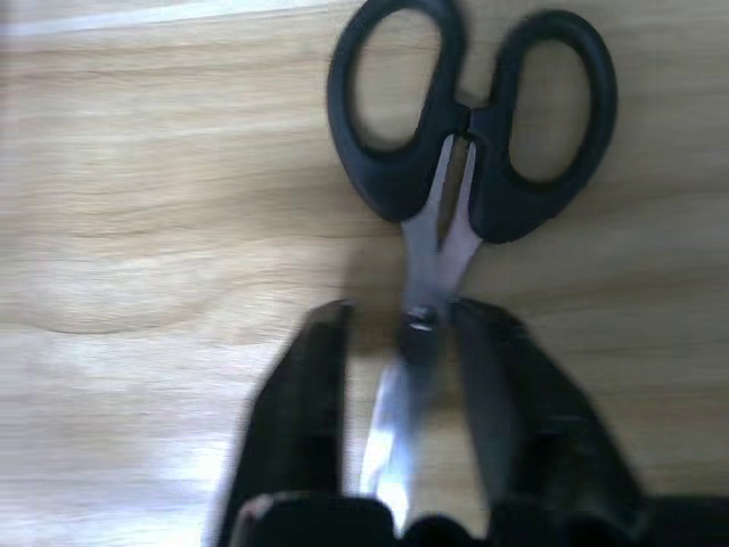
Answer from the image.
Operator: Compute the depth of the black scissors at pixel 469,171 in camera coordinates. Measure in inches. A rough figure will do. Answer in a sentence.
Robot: I'd say 4 inches.
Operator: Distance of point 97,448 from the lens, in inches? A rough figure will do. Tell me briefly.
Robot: Maybe 5 inches.
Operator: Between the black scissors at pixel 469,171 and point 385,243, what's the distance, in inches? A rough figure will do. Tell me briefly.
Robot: approx 1 inch
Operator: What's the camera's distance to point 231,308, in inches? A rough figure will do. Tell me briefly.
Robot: 5 inches, roughly.
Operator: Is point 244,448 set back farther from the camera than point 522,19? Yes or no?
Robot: no
